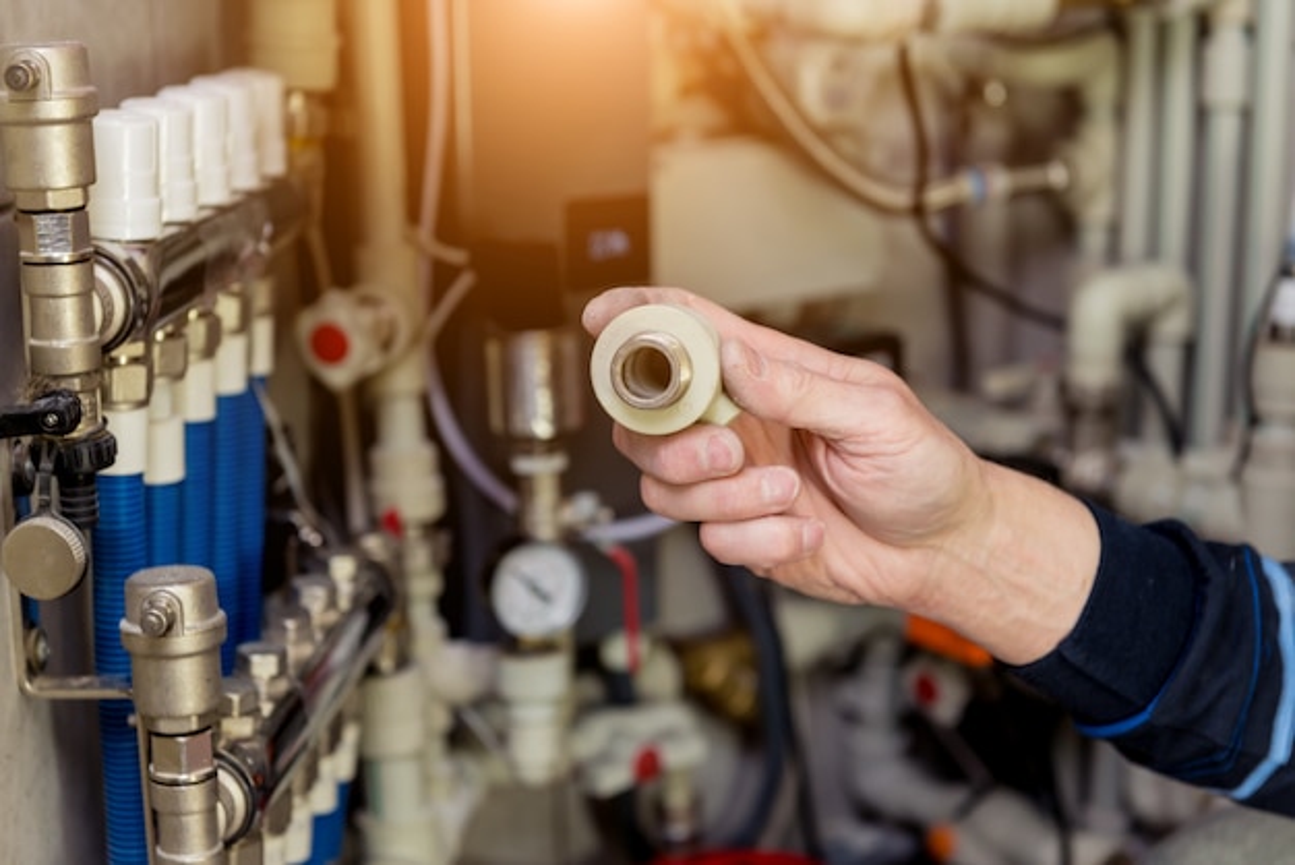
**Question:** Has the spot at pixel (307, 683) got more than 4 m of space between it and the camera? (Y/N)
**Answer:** N

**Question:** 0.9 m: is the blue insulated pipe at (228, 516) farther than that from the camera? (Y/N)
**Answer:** Y

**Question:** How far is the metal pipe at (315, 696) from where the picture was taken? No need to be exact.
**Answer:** 1.7 m

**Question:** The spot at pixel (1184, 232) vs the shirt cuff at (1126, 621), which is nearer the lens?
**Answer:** the shirt cuff at (1126, 621)

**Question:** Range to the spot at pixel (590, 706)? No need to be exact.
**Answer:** 2.3 m

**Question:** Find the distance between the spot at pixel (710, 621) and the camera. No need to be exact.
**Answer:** 2.4 m

